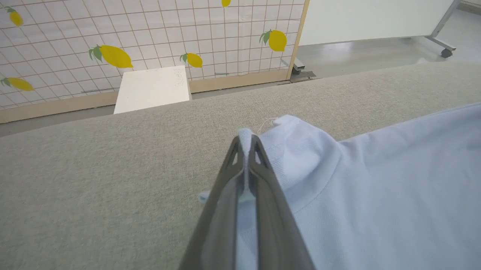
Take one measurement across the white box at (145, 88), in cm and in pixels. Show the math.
Real span ≈ 22.7 cm
Edge pixels: (118, 93), (187, 81)
Span in pixels = sqrt((187 - 118)^2 + (93 - 81)^2) = 70 px
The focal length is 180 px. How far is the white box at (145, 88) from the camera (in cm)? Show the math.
Depth = focal length * real span / span in pixels = 180 * 22.7 / 70 = 58.4 cm
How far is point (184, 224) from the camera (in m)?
0.145
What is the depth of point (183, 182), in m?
0.170
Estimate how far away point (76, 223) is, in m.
0.145
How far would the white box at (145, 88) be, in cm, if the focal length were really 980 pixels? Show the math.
Depth = focal length * real span / span in pixels = 980 * 22.7 / 70 = 317.8 cm
